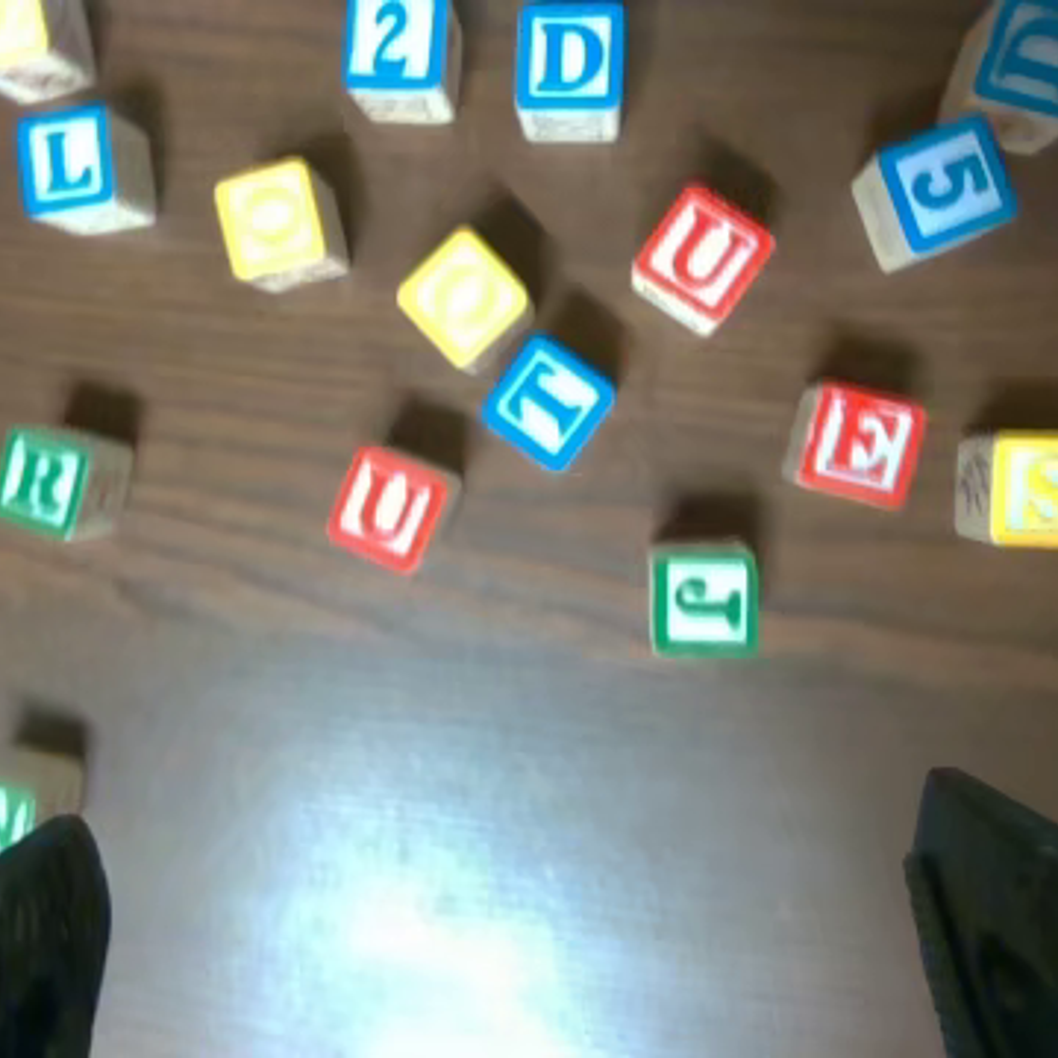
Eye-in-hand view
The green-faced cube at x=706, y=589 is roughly 0.030 metres across.
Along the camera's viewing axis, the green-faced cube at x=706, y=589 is 0.279 metres out.
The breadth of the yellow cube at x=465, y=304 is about 0.034 metres.
